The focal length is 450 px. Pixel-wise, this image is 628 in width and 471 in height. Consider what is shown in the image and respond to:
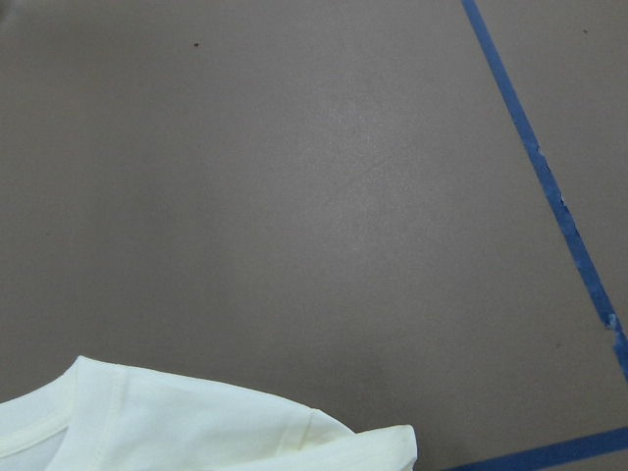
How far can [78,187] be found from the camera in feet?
1.005

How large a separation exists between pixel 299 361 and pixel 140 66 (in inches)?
9.89

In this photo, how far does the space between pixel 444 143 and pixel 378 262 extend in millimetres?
98

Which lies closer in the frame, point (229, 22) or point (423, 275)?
point (423, 275)

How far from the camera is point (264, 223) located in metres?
0.291

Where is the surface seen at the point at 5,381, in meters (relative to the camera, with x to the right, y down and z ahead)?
(-0.178, 0.085, 0.260)

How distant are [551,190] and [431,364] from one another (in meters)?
0.139

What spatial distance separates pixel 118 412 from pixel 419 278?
18.7cm

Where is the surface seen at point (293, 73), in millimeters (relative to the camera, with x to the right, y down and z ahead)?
(-16, -120, 337)

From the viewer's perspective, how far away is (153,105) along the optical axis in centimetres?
33.1

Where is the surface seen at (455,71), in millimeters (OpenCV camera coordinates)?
(103, -119, 331)

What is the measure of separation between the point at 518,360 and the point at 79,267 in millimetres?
268

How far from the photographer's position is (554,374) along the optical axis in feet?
0.821

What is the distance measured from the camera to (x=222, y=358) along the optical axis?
0.260 meters

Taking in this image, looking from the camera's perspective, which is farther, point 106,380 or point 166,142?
point 166,142

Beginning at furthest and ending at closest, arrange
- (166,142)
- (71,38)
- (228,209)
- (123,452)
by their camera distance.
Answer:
(71,38) → (166,142) → (228,209) → (123,452)

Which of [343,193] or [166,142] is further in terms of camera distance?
[166,142]

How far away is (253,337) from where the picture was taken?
0.264 m

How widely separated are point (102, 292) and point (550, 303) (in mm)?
268

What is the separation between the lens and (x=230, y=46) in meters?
0.349

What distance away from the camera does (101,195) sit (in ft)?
0.995

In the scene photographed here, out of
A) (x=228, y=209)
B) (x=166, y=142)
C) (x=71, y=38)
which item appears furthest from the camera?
(x=71, y=38)

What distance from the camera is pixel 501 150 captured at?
305mm
